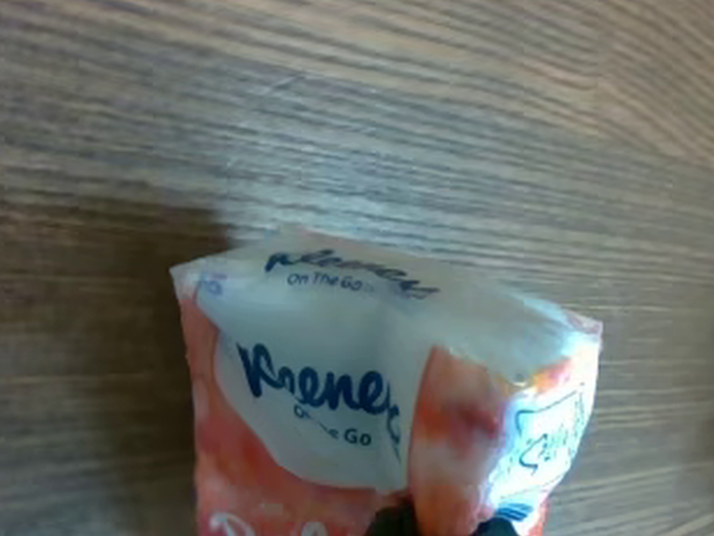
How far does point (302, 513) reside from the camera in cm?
9.9

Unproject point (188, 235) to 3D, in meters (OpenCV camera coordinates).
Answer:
(-0.026, -0.005, 0.121)

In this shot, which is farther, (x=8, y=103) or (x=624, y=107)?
(x=624, y=107)

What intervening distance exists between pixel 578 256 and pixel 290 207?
0.084m

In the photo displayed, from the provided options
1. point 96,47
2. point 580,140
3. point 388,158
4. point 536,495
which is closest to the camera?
point 536,495

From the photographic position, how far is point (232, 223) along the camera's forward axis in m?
0.125

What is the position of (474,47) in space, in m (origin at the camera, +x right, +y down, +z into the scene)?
(0.024, -0.045, 0.151)

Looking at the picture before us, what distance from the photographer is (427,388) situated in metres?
0.083

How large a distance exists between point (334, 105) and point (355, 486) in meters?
0.069

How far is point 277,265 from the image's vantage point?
10.2cm

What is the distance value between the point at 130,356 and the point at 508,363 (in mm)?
63

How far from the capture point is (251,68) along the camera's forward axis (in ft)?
0.404

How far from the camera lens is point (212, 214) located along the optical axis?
0.123 m

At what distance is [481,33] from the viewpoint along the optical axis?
152mm

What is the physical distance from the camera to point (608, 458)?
20.5cm

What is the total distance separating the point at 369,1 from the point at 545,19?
4.9cm

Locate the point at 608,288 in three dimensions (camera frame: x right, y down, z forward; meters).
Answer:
(0.066, 0.006, 0.192)

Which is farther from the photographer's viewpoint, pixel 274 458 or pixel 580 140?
pixel 580 140

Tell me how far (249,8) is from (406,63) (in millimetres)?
33

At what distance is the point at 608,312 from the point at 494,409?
0.127 meters

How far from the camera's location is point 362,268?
101mm

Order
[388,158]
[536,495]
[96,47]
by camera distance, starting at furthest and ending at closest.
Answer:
[388,158] → [96,47] → [536,495]

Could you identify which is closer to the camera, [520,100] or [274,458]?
[274,458]
